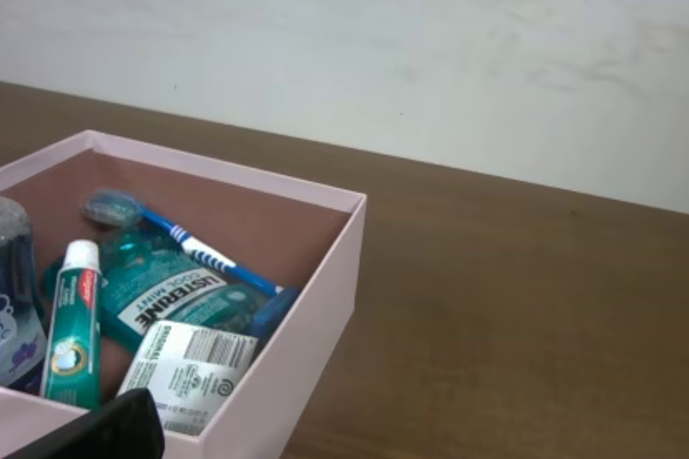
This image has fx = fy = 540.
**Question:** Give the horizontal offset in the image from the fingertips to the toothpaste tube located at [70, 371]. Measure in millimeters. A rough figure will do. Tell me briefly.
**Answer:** From here, 172 mm left.

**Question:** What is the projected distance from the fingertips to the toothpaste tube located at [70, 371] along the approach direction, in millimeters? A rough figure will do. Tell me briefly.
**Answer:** 136 mm along the approach axis.

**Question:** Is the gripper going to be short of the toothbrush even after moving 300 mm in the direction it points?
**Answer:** no

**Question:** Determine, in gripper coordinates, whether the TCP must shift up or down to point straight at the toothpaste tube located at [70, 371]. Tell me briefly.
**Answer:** It's down in the gripper's frame.

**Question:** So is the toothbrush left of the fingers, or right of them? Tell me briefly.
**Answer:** Easy: left.

